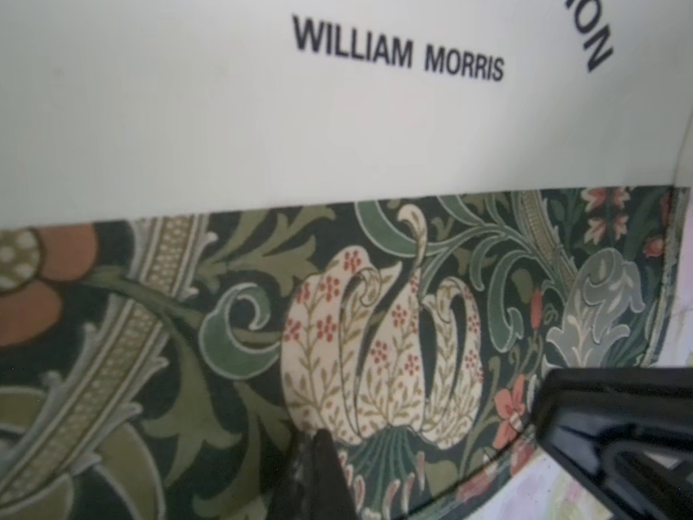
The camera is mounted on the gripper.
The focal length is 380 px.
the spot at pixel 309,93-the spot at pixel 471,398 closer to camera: The spot at pixel 309,93.
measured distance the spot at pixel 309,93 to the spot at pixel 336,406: 8 cm.
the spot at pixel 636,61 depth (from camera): 16 cm.
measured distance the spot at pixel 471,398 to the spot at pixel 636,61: 14 cm.
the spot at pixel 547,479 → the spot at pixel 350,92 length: 28 cm.
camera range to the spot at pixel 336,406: 11 cm.
